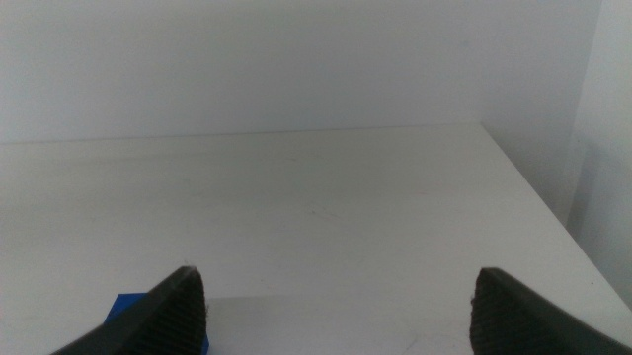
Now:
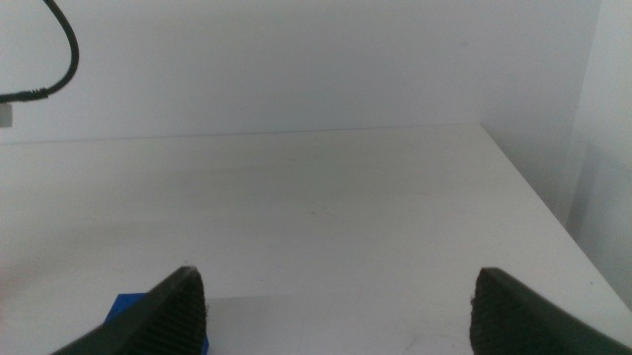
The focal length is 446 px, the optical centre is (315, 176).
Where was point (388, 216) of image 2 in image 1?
[388, 216]
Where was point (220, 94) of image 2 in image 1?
[220, 93]
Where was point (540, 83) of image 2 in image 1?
[540, 82]
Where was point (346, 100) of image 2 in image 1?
[345, 99]
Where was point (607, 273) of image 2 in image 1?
[608, 273]
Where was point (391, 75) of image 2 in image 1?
[391, 74]
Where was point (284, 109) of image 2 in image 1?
[284, 109]
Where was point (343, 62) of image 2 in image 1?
[342, 62]
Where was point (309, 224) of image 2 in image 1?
[309, 224]
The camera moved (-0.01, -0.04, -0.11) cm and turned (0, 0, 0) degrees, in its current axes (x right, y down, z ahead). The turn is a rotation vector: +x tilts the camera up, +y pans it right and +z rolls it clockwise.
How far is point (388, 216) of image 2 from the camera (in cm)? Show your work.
In image 1: (388, 216)
Lens distortion: small
With the camera's turn undone = (388, 216) rotated by (0, 0, 0) degrees = (388, 216)
Parallax in x = 388 - 388 = 0 px, too small to triangulate
Depth by eye ≈ 46.4 cm
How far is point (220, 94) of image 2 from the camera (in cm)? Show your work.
In image 1: (220, 93)
Lens distortion: small
With the camera's turn undone = (220, 93) rotated by (0, 0, 0) degrees = (220, 93)
Parallax in y = 93 - 94 = -1 px, too small to triangulate
Depth by eye ≈ 63.9 cm
